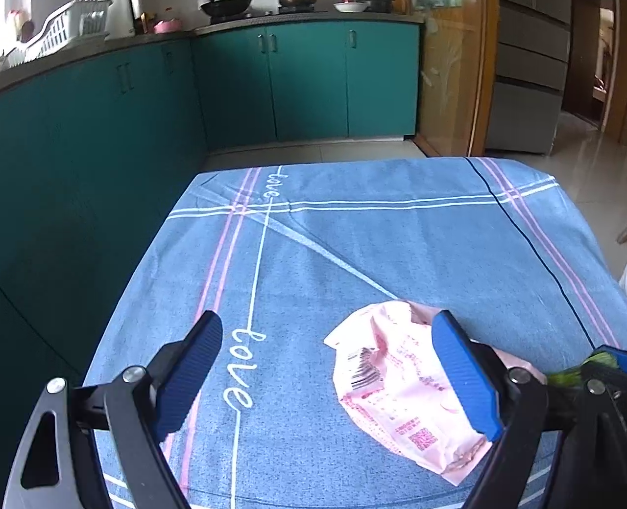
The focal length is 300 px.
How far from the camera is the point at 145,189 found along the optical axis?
0.965 m

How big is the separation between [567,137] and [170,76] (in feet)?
10.564

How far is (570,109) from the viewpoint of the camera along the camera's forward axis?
2.784 metres

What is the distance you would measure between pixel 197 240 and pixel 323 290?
15.5 centimetres

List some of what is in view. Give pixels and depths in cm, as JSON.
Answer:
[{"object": "pink bag", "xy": [400, 394], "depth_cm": 14.8}, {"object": "fridge", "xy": [528, 42], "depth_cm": 107.5}]

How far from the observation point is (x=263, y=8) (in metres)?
1.455

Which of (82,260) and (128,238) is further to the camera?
(128,238)

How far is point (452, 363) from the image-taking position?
91 mm

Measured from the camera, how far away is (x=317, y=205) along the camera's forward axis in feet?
1.132

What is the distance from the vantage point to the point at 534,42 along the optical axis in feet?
3.502

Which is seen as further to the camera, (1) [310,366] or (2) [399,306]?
(1) [310,366]

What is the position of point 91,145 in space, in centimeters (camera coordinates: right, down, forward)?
(-62.4, -28.8, 63.1)

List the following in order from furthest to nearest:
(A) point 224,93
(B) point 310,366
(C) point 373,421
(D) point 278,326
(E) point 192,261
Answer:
(A) point 224,93 → (E) point 192,261 → (D) point 278,326 → (B) point 310,366 → (C) point 373,421

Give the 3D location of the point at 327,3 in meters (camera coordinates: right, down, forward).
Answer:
(0.074, -1.654, 1.477)

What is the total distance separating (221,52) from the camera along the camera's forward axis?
129.4 cm

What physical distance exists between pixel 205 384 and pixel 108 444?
0.095 metres

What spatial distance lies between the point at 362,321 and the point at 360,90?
5.413 ft

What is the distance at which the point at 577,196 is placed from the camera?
1.211 m
